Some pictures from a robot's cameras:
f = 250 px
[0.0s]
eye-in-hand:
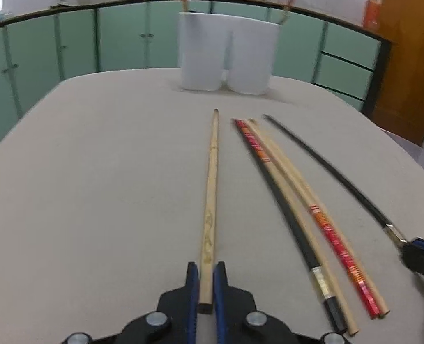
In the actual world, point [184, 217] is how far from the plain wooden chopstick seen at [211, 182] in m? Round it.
Roughly 0.04 m
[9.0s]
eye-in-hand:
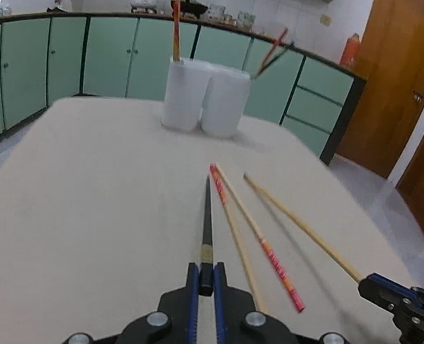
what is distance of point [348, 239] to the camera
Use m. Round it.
Roughly 0.30 m
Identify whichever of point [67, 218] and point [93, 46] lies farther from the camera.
Point [93, 46]
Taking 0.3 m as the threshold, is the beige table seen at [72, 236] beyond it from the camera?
No
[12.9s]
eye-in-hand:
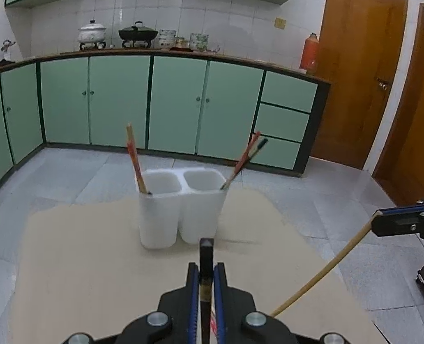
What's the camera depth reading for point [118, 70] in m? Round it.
Roughly 1.56 m
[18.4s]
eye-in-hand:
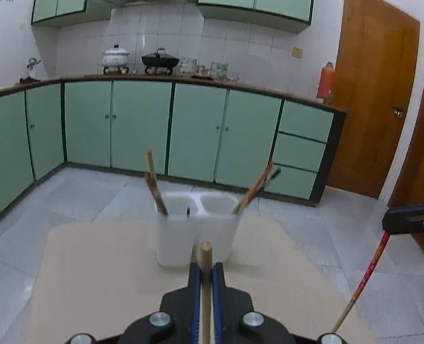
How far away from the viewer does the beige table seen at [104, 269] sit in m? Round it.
Roughly 0.41 m
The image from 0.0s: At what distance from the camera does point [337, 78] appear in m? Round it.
Roughly 1.46 m
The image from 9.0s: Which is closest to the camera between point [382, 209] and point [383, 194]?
Point [382, 209]
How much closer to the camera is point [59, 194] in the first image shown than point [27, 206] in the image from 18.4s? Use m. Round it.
1.20 m
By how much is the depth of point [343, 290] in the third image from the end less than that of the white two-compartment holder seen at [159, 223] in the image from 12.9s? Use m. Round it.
0.18 m
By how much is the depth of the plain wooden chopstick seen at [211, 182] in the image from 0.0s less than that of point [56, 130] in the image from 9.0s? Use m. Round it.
0.18 m
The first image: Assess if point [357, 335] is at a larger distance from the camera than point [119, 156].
No
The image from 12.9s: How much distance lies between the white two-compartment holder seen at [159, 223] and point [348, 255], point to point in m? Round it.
Roughly 1.25 m
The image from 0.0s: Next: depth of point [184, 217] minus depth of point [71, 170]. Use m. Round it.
Roughly -0.03 m
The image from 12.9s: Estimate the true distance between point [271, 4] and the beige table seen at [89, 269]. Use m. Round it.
Roughly 2.25 m
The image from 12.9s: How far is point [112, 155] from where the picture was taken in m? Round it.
Roughly 1.81 m
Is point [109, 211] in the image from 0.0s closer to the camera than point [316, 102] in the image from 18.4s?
Yes
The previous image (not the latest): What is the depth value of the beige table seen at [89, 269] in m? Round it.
Roughly 0.36 m
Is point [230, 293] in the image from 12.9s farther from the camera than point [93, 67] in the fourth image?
No
